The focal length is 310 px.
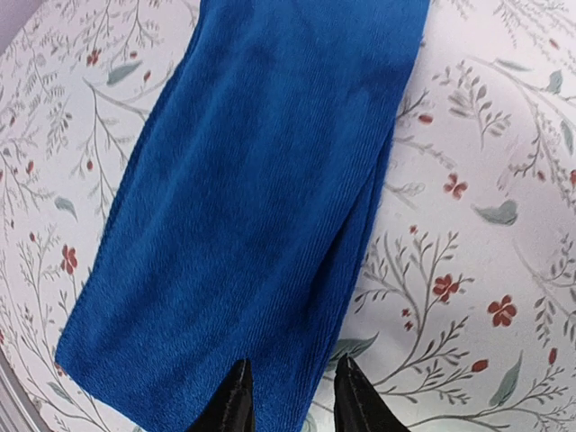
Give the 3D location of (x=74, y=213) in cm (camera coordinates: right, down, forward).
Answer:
(-14.3, 0.0, 17.0)

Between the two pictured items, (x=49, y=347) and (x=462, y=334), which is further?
(x=49, y=347)

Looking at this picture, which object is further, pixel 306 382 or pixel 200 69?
pixel 200 69

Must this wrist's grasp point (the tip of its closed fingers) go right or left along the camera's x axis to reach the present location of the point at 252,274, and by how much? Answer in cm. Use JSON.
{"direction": "left", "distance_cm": 1.8}

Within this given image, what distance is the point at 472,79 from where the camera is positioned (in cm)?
14.5

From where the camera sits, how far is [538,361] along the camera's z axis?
0.113 m

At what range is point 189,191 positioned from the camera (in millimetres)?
142

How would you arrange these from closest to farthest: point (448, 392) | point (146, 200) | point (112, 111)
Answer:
point (448, 392) < point (146, 200) < point (112, 111)

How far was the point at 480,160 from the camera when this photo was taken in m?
0.137

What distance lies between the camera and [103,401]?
135mm

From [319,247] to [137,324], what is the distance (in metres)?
0.101

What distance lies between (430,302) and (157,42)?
237 mm

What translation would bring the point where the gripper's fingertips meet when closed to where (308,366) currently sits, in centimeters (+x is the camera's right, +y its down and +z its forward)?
(0.7, 1.8, 3.7)

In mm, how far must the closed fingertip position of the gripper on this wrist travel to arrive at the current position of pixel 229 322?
51

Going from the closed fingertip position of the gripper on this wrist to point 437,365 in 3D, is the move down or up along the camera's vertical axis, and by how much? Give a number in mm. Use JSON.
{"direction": "down", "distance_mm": 21}

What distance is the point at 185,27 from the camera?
182 millimetres

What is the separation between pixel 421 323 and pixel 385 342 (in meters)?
0.019

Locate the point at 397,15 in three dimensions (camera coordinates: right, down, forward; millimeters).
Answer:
(66, -121, 152)

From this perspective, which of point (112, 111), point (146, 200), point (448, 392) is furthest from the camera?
point (112, 111)

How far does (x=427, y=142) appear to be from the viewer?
143mm

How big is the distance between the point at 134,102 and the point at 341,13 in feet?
0.470

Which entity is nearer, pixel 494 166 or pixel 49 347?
pixel 494 166

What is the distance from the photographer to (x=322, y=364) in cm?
12.9

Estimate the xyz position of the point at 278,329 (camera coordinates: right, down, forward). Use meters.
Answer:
(-0.005, 0.053, 0.133)

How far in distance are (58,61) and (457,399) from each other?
39.0 centimetres

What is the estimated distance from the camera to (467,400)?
0.117 meters

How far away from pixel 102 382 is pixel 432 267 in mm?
189
